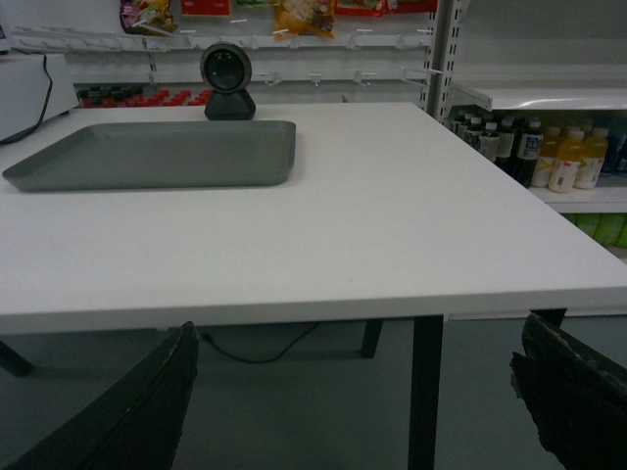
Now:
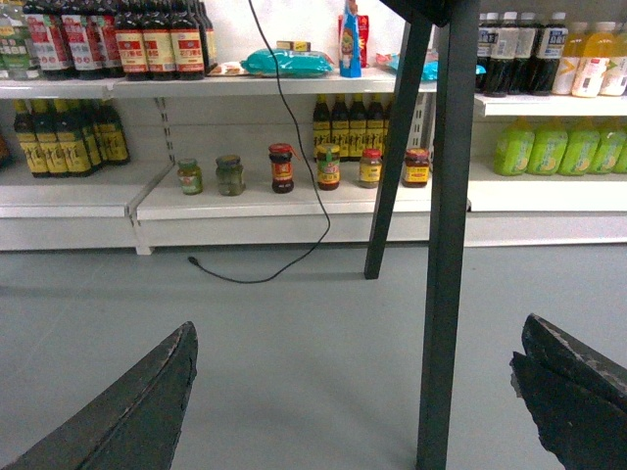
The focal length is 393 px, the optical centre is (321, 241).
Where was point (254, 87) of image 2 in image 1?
hidden
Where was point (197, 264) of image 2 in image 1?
[211, 342]
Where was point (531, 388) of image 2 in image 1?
on the gripper
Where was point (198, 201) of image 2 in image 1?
hidden
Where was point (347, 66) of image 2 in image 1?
hidden
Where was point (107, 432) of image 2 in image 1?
on the gripper
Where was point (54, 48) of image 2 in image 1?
hidden
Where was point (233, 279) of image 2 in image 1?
[244, 359]
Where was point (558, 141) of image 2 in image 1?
hidden
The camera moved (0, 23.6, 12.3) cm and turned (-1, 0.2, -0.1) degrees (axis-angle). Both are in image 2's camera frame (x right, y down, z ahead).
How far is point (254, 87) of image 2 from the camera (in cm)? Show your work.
In image 1: hidden, so can't triangulate
Estimated depth: about 97.4 cm
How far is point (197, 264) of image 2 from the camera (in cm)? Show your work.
In image 1: (211, 342)
Lens distortion: small
With the camera's turn undone = (211, 342) rotated by (1, -0.2, 0.1) degrees = (210, 335)
Disparity in y = 335 - 264 = 71 px
Pixels from centre = 335 - 241 = 94 px
Depth = (focal length * move down - pixels from centre * move ahead) / disparity = (393 * 23.6 - 94 * 12.3) / 71 = (9274.8 - 1156.2) / 71 = 8118.6 / 71 = 114.3 cm
